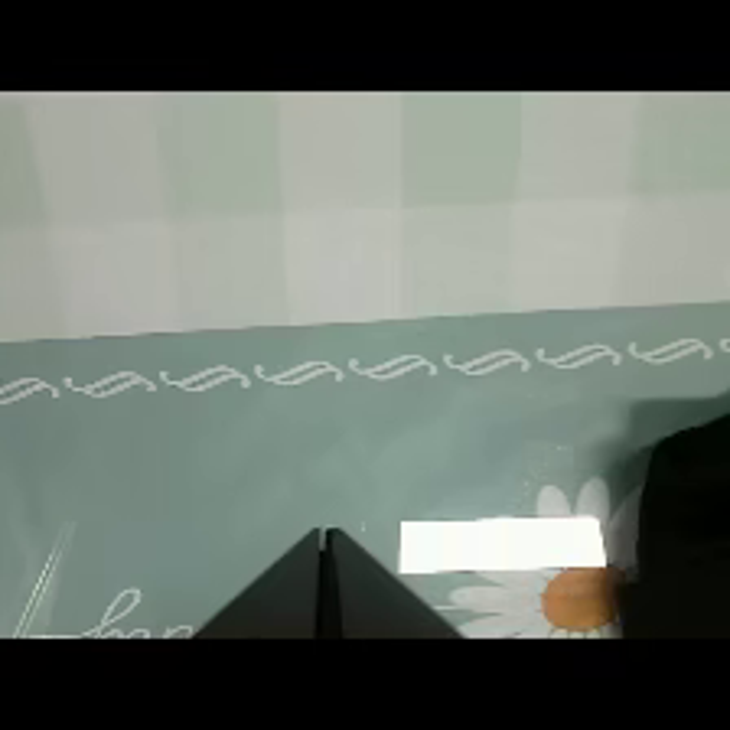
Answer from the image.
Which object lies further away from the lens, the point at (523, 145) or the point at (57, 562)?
the point at (57, 562)
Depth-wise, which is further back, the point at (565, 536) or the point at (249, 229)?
the point at (565, 536)
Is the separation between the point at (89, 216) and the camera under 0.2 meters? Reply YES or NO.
NO
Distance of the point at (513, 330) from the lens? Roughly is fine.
0.30 meters
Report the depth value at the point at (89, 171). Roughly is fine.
0.26 meters
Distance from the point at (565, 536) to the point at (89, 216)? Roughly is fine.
0.24 meters
